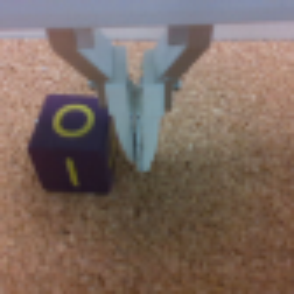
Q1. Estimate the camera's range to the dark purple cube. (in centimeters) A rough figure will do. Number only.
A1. 17

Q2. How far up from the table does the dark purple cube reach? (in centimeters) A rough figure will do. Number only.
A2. 4

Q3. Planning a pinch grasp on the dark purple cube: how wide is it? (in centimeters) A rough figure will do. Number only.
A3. 4

